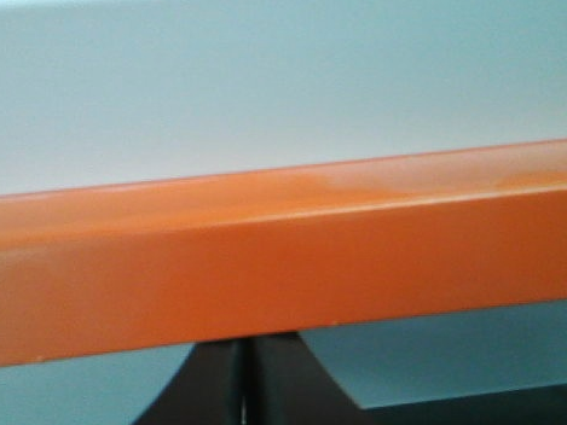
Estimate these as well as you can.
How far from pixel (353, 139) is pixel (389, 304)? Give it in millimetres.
approx. 33 mm
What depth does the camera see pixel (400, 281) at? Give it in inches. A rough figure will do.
approx. 4 in
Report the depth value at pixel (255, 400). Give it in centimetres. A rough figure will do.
approx. 9 cm
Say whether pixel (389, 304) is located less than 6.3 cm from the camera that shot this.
no
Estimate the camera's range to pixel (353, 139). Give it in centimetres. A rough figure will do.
approx. 12 cm
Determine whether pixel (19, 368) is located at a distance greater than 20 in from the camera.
no
